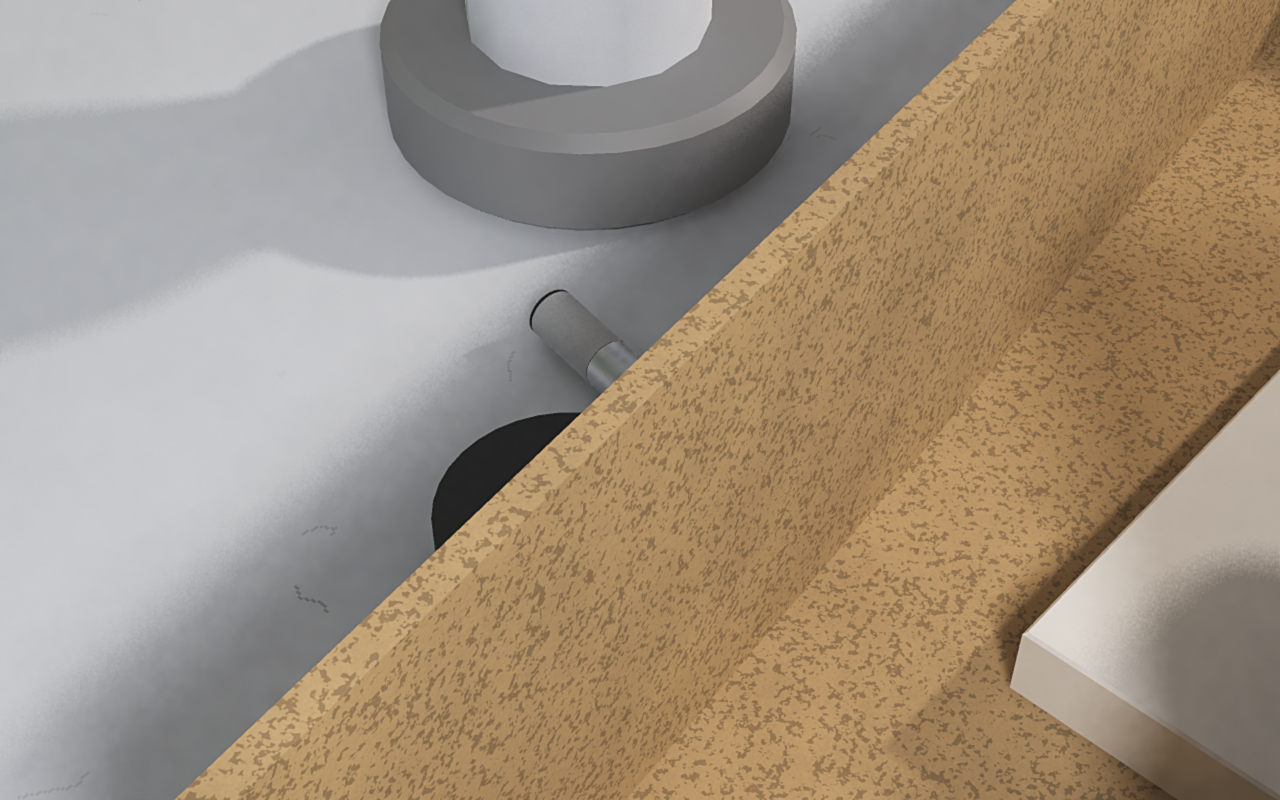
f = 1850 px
Query: the depth at pixel <839, 540>? Round it.
Result: 45 cm.
Query: Find the distance between pixel <1187, 36> and the camera. Round it.
Result: 51 cm.
Query: I'd like the distance from the camera to pixel <326, 235>. Round it.
Result: 54 cm.
Query: Farther one, pixel <568, 791> or pixel <879, 654>?
Result: Pixel <879, 654>.
Query: What distance separates pixel <1109, 653> from the camera? Round it.
Result: 40 cm.
Query: Compute the depth of pixel <297, 647> in camera coordinates. Round it.
Result: 43 cm.
